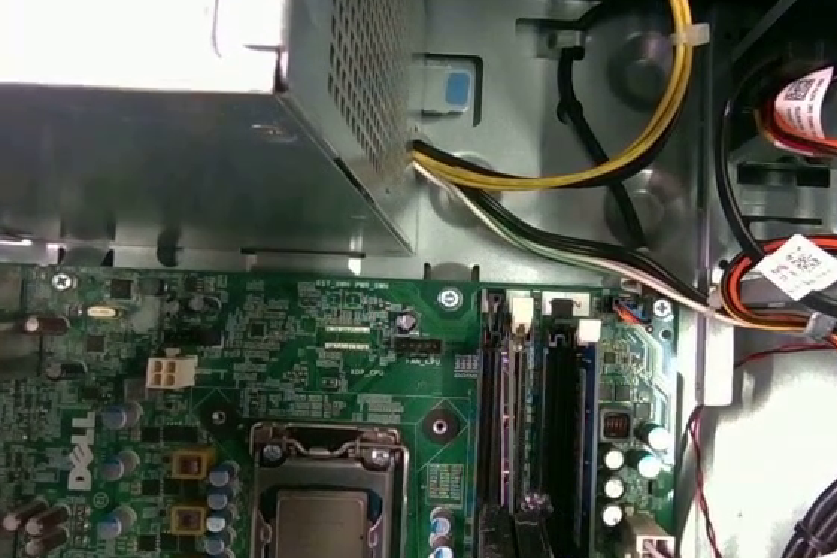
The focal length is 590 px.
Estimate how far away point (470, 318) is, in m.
0.203
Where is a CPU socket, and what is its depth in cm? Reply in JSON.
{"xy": [330, 485], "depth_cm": 19.5}
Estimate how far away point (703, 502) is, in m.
0.211
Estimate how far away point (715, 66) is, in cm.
21.4
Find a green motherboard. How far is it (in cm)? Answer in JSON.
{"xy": [230, 445], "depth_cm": 20.0}
